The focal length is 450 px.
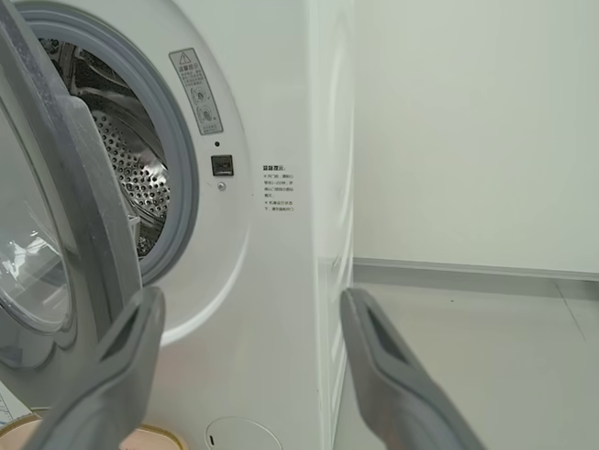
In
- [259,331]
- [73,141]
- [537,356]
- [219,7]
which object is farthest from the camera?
[537,356]

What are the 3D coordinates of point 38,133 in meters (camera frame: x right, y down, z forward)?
(-0.146, -0.052, 0.240)

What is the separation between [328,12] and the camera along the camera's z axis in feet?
1.46

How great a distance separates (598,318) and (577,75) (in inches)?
16.93

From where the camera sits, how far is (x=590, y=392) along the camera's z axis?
706 millimetres

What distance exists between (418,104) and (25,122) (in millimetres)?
800

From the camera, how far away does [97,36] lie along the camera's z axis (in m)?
0.42

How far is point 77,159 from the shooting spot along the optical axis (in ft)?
0.81

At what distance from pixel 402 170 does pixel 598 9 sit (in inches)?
15.19

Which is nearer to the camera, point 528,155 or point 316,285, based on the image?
point 316,285

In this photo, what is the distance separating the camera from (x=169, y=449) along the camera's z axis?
1.661 feet

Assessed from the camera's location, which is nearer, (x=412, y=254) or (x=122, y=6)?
(x=122, y=6)

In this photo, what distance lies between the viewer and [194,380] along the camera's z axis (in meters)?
0.53

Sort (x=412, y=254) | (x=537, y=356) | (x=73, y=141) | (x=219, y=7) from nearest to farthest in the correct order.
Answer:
1. (x=73, y=141)
2. (x=219, y=7)
3. (x=537, y=356)
4. (x=412, y=254)

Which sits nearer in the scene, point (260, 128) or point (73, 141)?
point (73, 141)

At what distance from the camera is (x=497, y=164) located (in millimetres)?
935

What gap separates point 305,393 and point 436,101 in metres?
0.64

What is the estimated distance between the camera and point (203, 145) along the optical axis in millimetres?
450

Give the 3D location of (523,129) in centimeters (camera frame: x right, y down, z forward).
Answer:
(39.4, -16.7, 90.6)

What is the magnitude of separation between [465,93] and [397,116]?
0.399 ft

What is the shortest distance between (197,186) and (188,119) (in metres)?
0.07

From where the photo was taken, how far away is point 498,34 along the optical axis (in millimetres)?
872

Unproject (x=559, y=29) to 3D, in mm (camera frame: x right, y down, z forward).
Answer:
(418, -315, 850)
